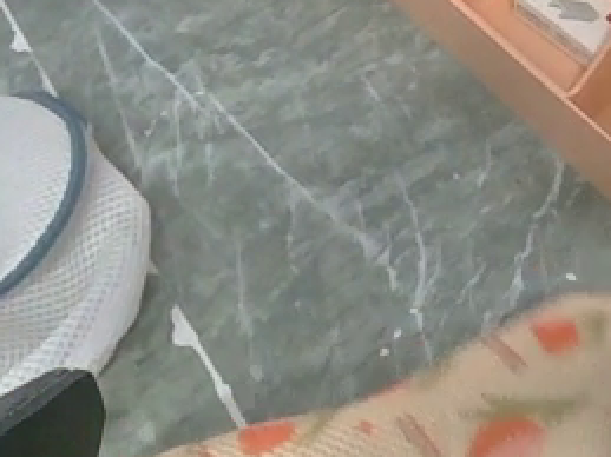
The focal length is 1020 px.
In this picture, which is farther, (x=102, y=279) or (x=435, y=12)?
(x=435, y=12)

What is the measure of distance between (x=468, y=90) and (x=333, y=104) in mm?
69

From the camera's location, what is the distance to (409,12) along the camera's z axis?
1.775 feet

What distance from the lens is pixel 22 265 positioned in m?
0.42

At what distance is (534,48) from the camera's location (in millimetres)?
488

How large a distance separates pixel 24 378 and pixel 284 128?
0.586ft

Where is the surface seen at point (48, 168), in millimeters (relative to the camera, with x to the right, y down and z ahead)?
(-110, -26, 455)

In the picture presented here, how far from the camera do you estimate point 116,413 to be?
452 mm

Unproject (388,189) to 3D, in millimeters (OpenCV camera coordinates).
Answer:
(41, -18, 493)

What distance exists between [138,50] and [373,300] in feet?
0.63

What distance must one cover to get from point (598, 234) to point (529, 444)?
137mm

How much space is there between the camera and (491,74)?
19.77 inches

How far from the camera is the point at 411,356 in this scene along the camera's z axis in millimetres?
451

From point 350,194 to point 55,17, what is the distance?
19.5 cm

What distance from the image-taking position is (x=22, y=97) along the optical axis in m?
0.50

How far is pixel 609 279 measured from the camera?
18.04 inches

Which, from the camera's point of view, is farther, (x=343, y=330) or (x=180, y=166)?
(x=180, y=166)

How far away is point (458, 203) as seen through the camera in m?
0.49

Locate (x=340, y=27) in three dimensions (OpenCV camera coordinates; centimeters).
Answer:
(2.0, -10.6, 54.4)

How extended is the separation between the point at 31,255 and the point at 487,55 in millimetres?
232
